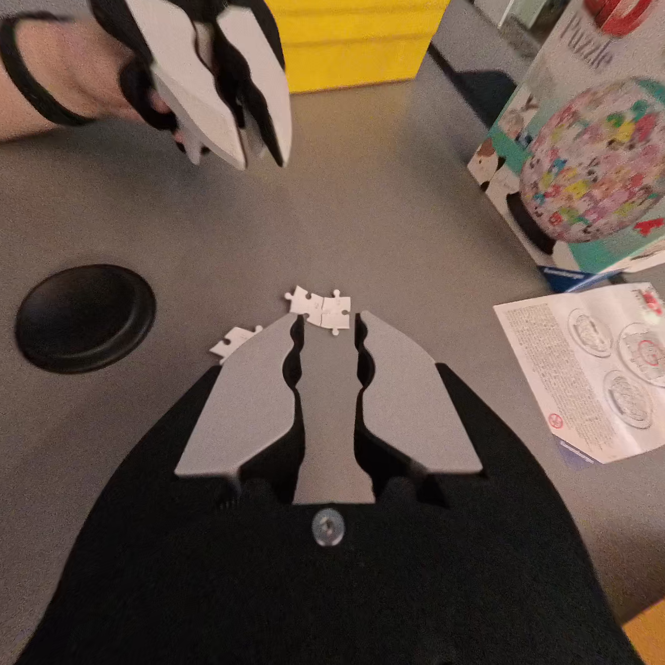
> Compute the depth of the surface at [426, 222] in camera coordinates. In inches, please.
roughly 11.9 inches
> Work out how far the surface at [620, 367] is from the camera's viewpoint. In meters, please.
roughly 0.262 meters
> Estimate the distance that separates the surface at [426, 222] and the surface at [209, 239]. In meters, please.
roughly 0.223 meters
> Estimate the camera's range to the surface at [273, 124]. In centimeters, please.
roughly 15.5 centimeters
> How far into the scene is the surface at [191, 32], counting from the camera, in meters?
roughly 0.144 meters
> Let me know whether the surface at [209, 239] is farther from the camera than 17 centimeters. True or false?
true
